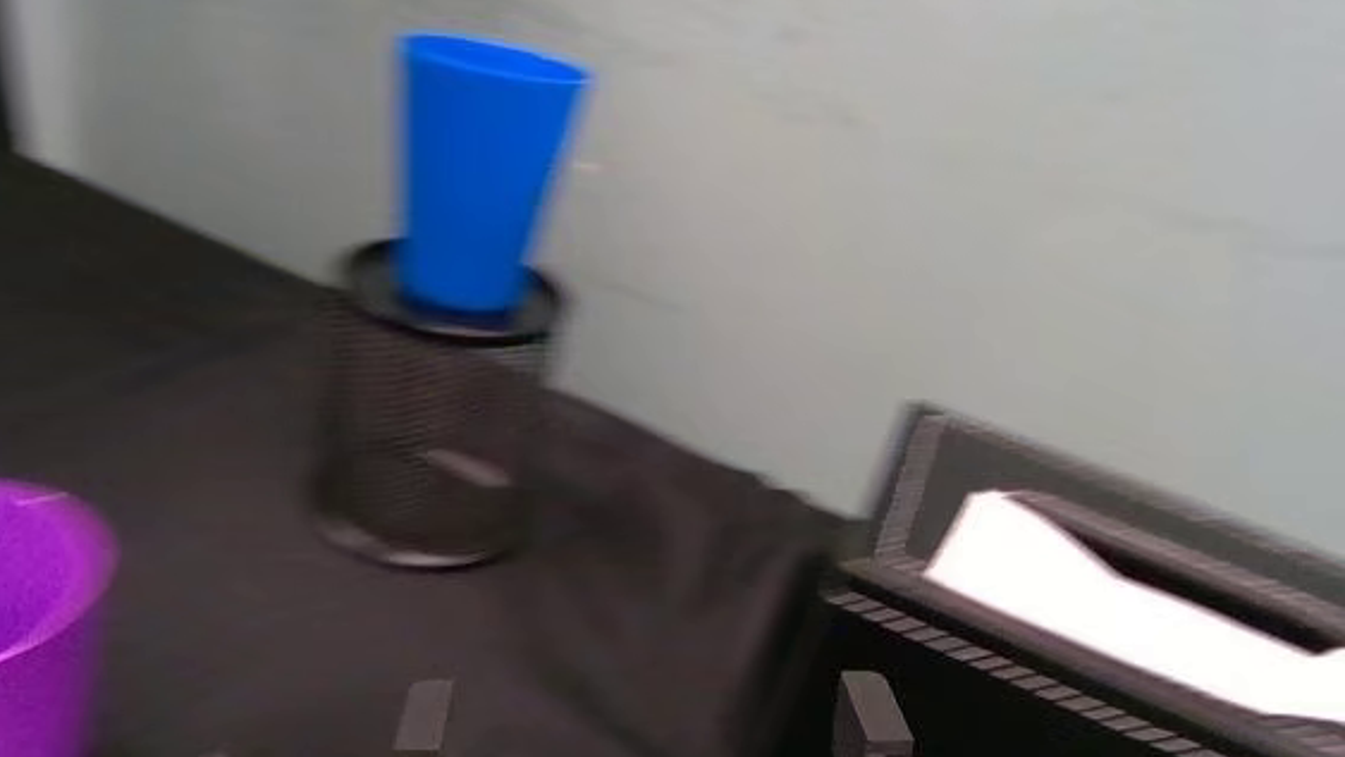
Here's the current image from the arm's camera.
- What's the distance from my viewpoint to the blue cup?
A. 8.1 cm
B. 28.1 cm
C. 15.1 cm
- B
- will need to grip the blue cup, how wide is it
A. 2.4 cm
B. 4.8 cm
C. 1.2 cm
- B
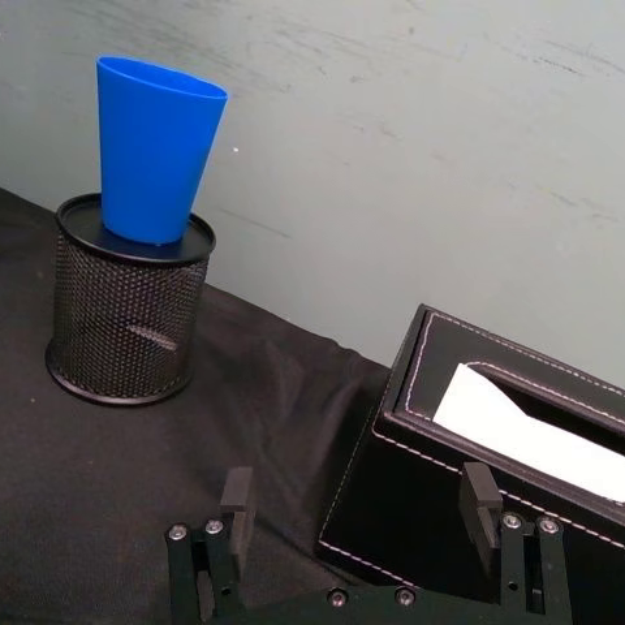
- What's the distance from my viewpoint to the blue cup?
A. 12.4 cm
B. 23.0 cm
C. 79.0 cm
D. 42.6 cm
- B
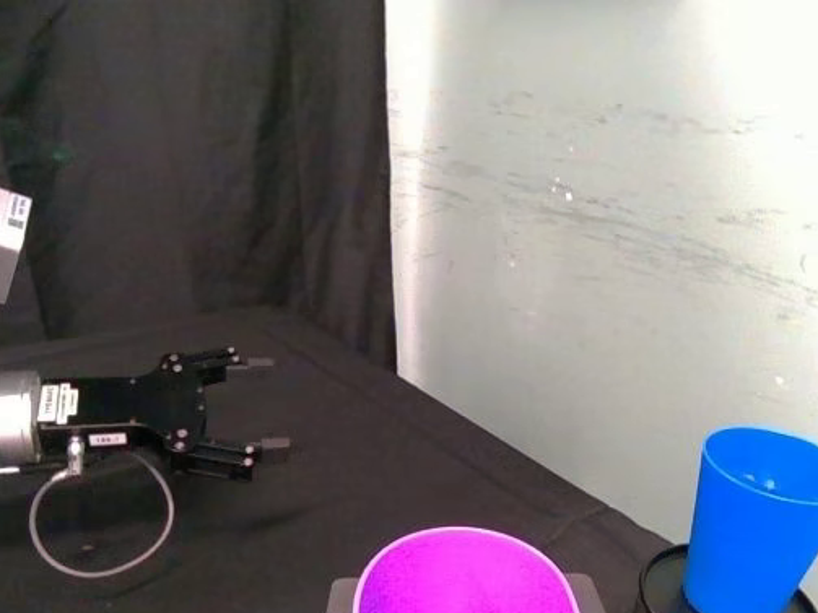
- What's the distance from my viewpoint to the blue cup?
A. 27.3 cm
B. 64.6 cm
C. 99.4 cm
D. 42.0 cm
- A
